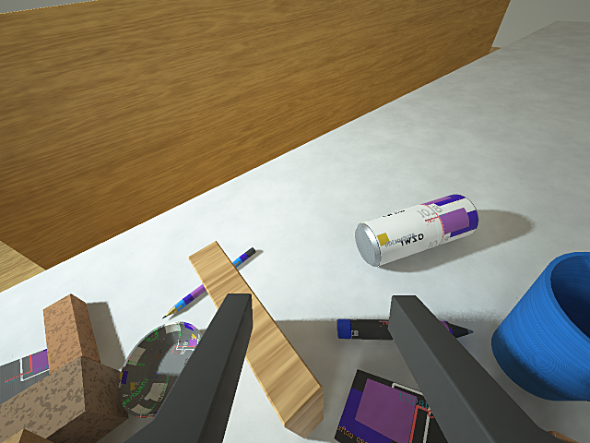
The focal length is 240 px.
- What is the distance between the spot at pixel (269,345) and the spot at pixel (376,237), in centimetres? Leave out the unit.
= 18
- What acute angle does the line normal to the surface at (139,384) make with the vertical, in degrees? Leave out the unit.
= 47
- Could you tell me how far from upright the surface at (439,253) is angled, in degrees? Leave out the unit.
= 90
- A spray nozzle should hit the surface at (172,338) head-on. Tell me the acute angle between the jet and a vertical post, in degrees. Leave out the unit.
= 47
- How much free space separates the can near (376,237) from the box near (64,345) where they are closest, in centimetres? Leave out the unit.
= 30
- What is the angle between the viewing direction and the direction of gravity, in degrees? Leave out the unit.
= 44
